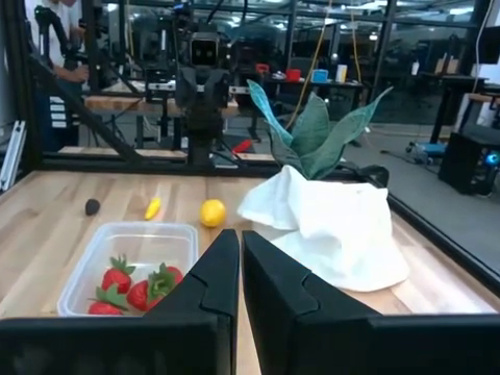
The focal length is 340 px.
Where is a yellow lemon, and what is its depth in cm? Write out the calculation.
Position in the image: (213, 208)
Endpoints: (213, 199), (213, 226)
Apparent size = 226 - 199 = 27 px
Real size ≈ 4.2 cm
Depth = focal length × real size / apparent size = 340 × 4.2 / 27 = 52.9 cm
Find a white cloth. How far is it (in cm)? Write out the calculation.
Position in the image: (322, 219)
Endpoints: (239, 210), (394, 244)
Apparent size = √((394 - 239)² + (244 - 210)²) = 159 px
Real size ≈ 20.5 cm
Depth = focal length × real size / apparent size = 340 × 20.5 / 159 = 43.8 cm
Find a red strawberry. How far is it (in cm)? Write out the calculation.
Position in the image: (136, 297)
Endpoints: (136, 308), (137, 282)
Apparent size = √((137 - 136)² + (308 - 282)²) = 26 px
Real size ≈ 2.6 cm
Depth = focal length × real size / apparent size = 340 × 2.6 / 26 = 34.0 cm
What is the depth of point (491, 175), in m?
2.85
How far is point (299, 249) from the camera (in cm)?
42.4
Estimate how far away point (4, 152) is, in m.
0.72
